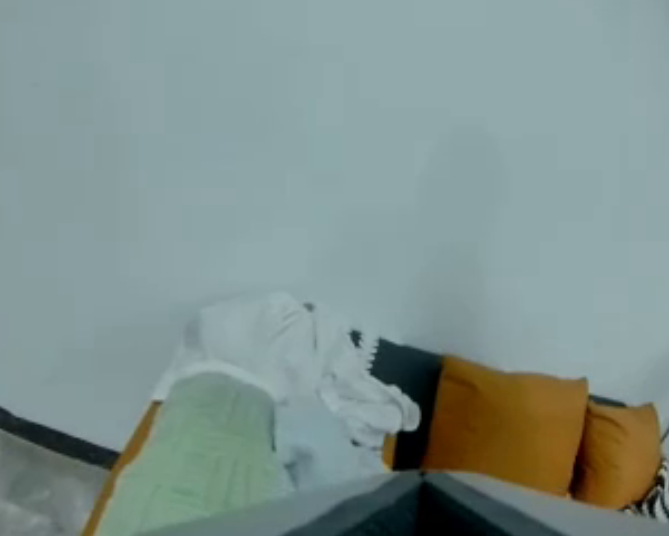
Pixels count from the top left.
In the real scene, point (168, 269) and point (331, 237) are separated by 13 in, point to point.
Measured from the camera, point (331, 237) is 27 in away.
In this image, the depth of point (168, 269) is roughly 27 in.
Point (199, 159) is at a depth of 25 in.
